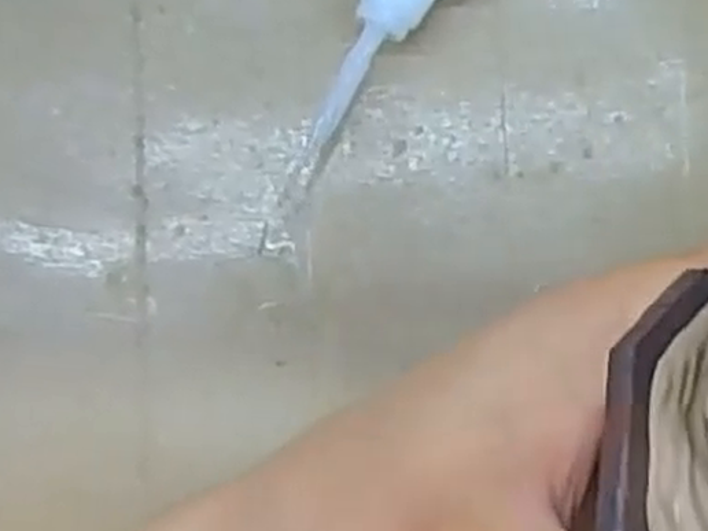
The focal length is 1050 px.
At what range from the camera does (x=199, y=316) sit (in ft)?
0.843

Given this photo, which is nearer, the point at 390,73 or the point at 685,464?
the point at 685,464

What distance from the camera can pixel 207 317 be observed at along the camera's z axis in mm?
257

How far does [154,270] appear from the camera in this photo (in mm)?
258

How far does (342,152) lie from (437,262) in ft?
0.115

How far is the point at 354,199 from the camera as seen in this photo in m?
0.255

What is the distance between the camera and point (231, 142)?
10.17 inches

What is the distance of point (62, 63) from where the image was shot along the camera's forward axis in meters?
0.264

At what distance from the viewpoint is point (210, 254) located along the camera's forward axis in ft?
0.845

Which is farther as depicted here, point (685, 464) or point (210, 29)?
point (210, 29)

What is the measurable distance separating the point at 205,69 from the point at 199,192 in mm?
30

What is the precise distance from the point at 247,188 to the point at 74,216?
4.2 cm

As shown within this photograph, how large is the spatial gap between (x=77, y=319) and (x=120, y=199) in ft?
0.097

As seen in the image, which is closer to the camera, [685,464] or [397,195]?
[685,464]

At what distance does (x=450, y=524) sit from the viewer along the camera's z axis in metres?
0.136

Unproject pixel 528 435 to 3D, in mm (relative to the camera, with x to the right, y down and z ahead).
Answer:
(25, 24, 150)

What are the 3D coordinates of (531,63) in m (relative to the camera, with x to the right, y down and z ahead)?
(0.043, -0.049, 0.253)

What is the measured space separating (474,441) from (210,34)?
0.474ft

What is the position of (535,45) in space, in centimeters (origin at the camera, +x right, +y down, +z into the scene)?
(4.4, -5.4, 25.2)

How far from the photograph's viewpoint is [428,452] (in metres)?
0.153
